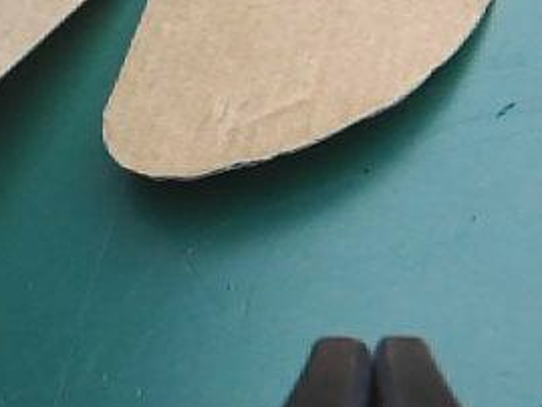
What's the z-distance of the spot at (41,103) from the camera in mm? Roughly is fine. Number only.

278

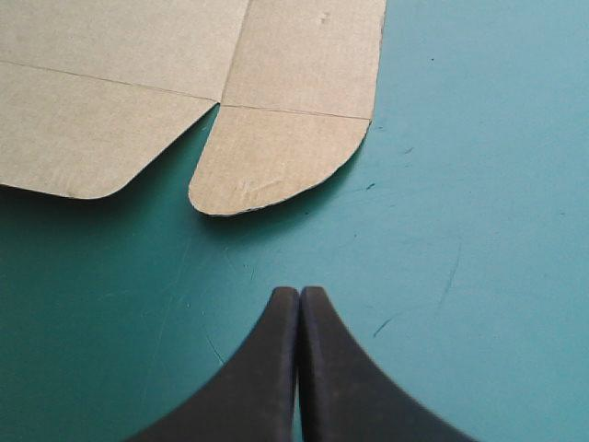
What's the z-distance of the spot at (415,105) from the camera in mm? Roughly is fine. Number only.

287

